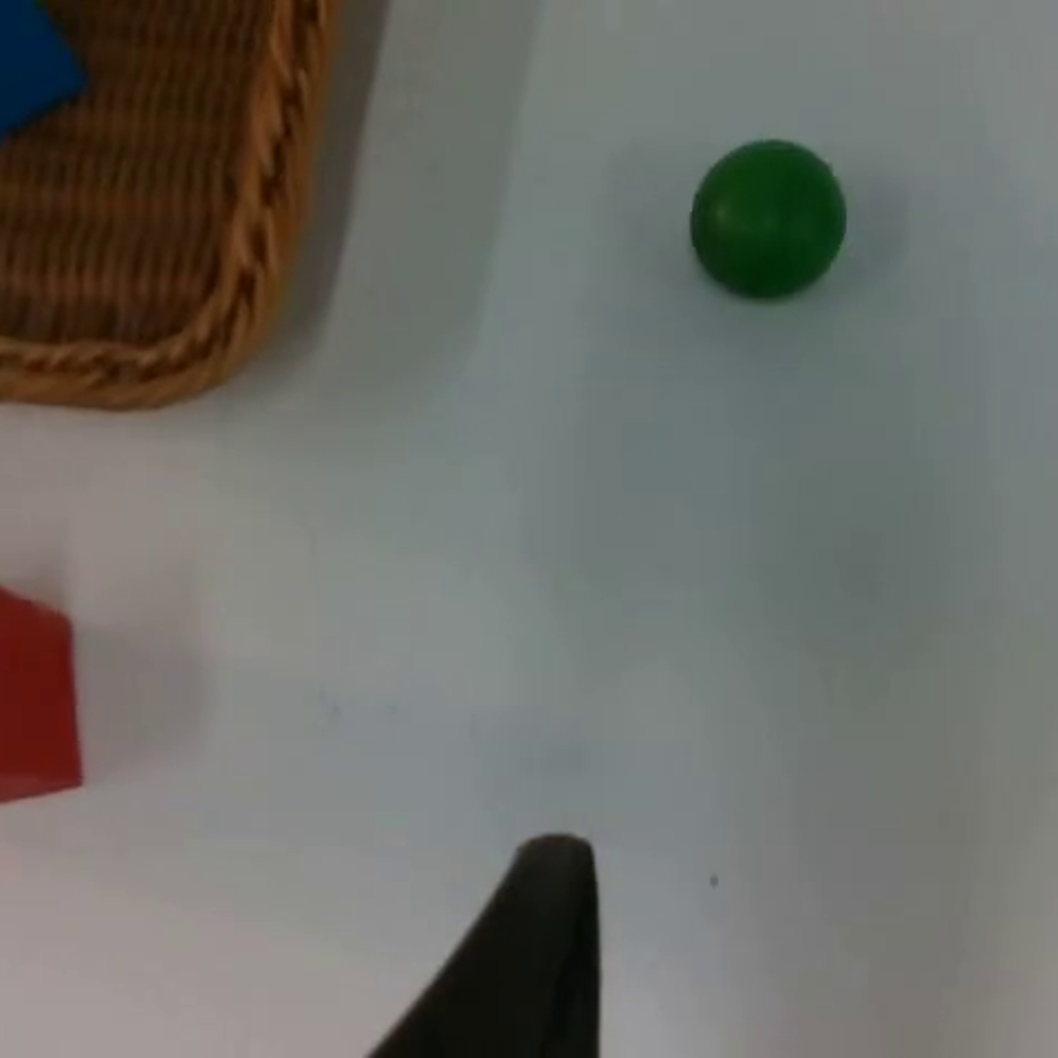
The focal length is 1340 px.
[request] Estimate how far the green ball near (768, 219) lies from the red cube near (7, 688) in the physical scene.
[reply] 9.1 in
[request] Is the green ball's width bigger than 0.78 in?
[reply] yes
